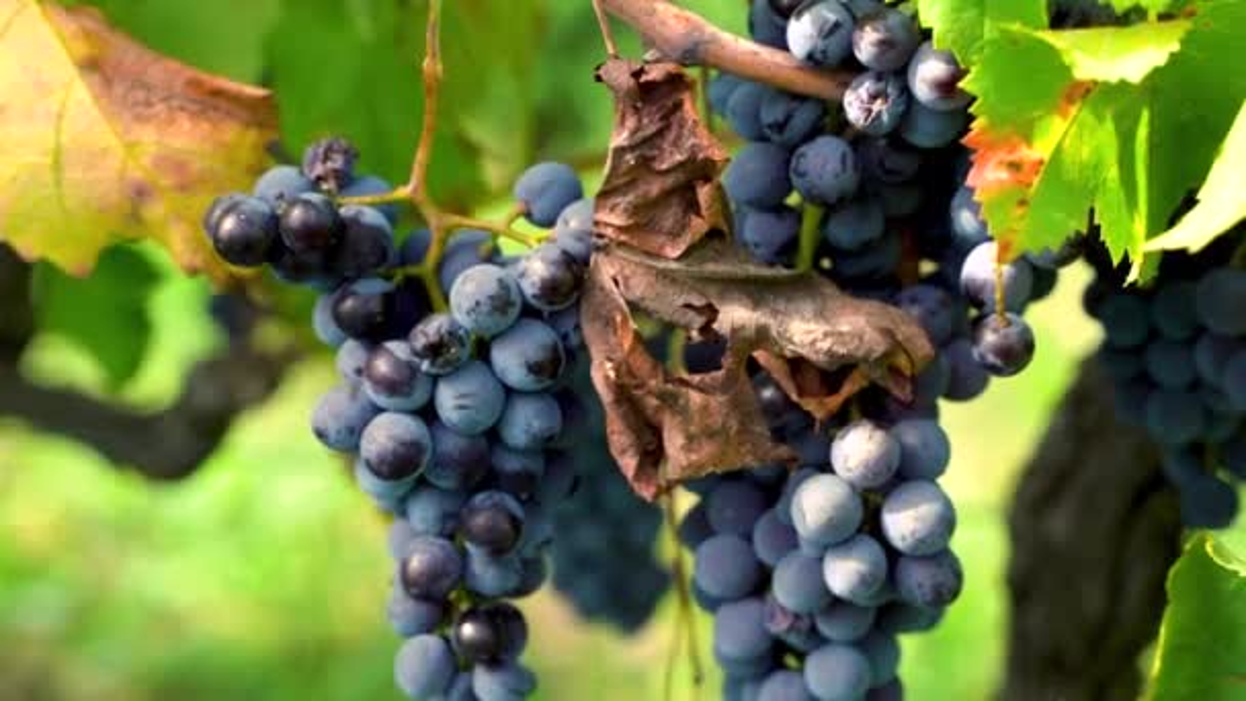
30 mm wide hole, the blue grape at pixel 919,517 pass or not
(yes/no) yes
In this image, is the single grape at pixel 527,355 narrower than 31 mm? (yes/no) yes
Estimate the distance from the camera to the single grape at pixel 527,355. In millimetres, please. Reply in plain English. Depth: 535 mm.
